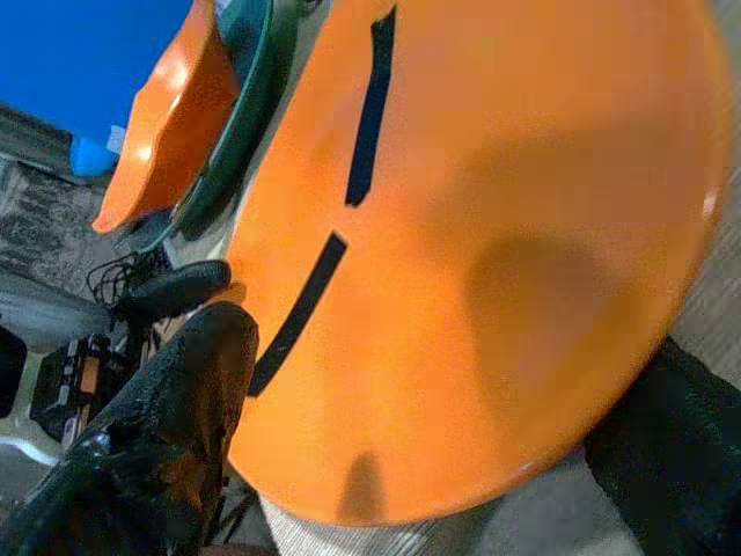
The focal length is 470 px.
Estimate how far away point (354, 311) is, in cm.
16.0
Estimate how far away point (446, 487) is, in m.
0.09
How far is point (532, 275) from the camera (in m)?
0.09
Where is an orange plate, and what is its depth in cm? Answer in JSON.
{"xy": [181, 109], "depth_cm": 29.2}
